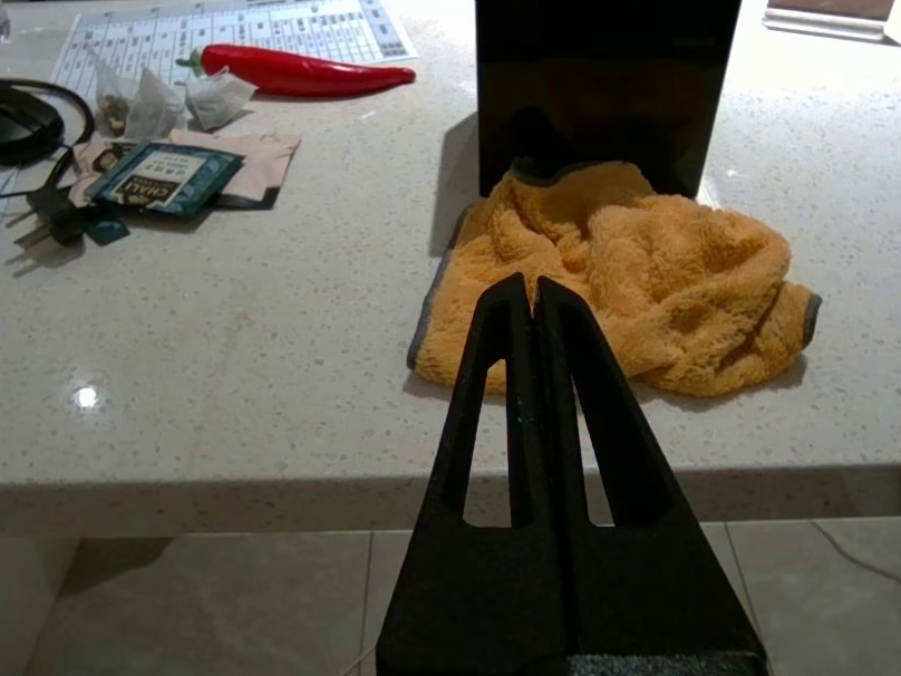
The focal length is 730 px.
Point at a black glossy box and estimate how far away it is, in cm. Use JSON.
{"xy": [608, 6], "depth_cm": 36.5}
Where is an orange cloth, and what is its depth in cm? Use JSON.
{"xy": [672, 266], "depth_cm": 34.7}
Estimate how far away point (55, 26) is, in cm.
69.5
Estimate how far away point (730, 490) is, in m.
0.297
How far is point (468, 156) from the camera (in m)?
0.489
